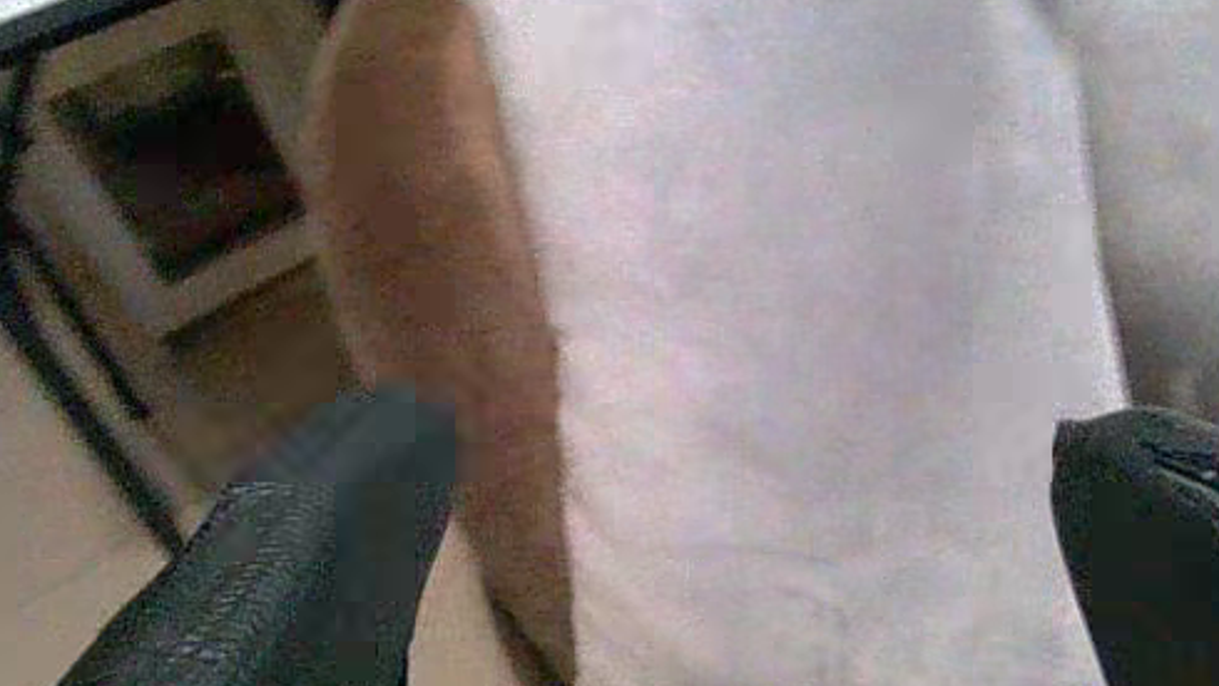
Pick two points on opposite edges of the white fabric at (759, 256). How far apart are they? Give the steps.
Real size: about 20.2 cm
Edges: (546, 292), (1088, 201)
Apparent size = sqrt((1088 - 546)^2 + (292 - 201)^2) = 550 px
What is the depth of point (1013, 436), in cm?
35.5
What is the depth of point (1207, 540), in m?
0.076
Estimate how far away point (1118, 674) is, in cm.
9.1
